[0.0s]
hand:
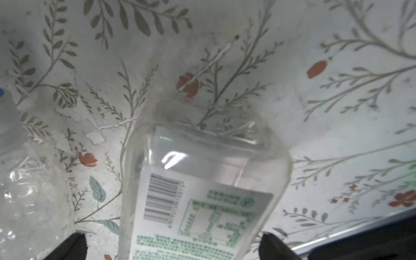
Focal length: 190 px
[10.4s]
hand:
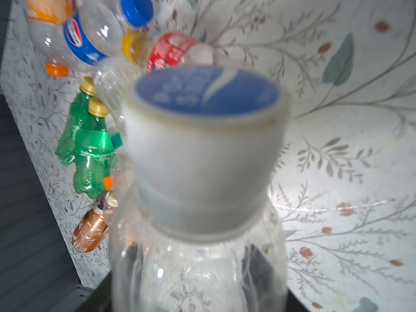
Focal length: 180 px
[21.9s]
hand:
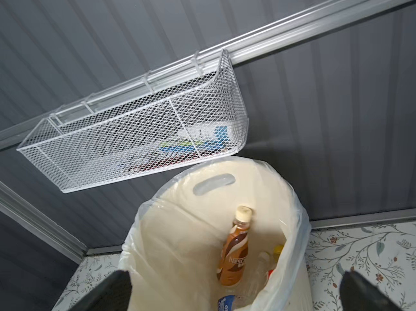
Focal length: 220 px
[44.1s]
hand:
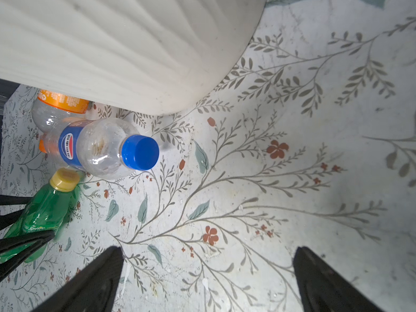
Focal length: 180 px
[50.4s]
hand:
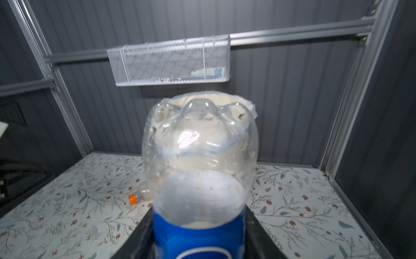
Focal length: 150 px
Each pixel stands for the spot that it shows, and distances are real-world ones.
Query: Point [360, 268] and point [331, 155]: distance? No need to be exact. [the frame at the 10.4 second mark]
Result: 10 cm.
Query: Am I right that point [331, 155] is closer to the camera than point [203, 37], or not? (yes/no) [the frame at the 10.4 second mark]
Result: Yes.
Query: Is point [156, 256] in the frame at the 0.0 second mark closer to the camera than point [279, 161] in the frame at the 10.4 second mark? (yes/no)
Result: Yes.
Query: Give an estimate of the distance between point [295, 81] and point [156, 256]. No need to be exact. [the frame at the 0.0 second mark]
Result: 11 cm.
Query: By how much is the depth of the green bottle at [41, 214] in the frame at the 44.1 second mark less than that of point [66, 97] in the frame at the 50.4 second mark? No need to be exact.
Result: 48 cm.
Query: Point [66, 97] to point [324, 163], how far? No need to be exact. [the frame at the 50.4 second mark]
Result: 121 cm.
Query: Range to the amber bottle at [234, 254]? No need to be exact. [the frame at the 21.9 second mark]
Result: 44 cm.
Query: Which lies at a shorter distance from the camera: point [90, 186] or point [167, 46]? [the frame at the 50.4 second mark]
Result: Point [167, 46].
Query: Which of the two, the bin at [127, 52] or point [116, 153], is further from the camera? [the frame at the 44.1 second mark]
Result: Point [116, 153].
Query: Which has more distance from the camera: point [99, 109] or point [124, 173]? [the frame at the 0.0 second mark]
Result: Point [124, 173].
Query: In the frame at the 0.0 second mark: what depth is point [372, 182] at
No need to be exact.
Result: 14 cm.
